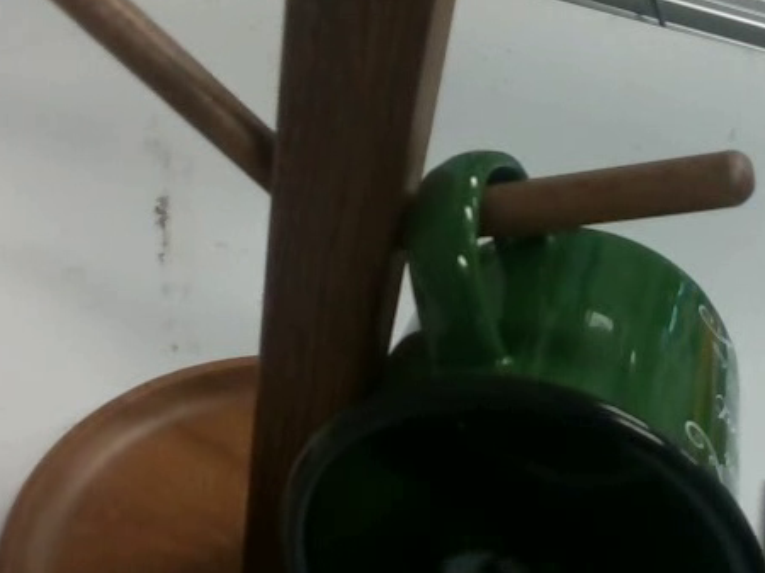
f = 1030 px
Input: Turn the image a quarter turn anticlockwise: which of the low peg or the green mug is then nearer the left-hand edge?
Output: the low peg
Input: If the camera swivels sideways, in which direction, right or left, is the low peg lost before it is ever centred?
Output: left
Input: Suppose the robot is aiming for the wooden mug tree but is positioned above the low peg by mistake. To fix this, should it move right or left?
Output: left
